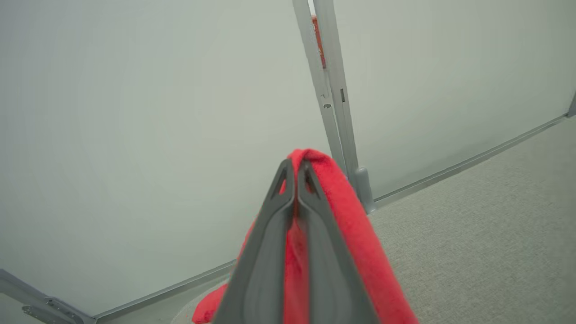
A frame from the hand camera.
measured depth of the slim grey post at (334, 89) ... 0.512 m
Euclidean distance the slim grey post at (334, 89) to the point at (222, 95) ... 0.255 m
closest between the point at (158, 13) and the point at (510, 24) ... The point at (158, 13)
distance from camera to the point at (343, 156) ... 0.609 m
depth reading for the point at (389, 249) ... 0.325 m
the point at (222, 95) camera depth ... 0.471 m
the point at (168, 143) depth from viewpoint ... 0.498 m
